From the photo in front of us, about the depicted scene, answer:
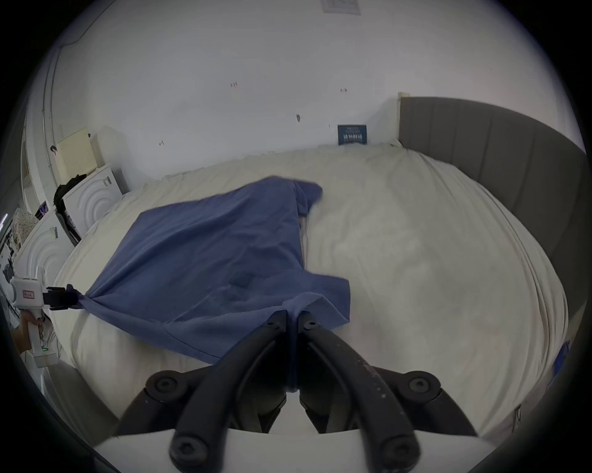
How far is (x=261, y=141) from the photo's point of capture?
943 millimetres

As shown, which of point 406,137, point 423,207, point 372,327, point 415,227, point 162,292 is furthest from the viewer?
point 406,137

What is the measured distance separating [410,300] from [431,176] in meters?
0.434

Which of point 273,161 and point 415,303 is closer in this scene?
point 415,303

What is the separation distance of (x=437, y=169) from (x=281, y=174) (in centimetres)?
52.6

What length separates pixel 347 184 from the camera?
425 mm

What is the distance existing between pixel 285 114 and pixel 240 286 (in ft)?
3.218

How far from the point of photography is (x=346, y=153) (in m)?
0.672

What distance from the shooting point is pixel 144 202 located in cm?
62.7

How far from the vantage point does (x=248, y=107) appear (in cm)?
80.7

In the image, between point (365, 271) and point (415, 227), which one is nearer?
point (365, 271)

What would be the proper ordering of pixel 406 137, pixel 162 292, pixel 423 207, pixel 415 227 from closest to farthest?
1. pixel 162 292
2. pixel 415 227
3. pixel 423 207
4. pixel 406 137

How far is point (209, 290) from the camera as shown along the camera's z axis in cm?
23.1

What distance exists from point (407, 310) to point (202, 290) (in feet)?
0.931

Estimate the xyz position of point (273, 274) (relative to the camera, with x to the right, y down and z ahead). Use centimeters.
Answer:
(-3.3, 5.3, 24.3)

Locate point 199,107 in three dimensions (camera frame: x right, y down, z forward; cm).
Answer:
(-59.8, -80.3, 77.5)

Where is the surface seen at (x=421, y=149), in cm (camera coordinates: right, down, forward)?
(55.7, -39.0, 58.3)

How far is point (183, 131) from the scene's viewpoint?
2.838 feet

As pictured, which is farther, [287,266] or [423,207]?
[423,207]

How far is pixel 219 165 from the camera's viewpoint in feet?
2.865

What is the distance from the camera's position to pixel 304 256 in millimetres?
268

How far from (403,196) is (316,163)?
341 mm
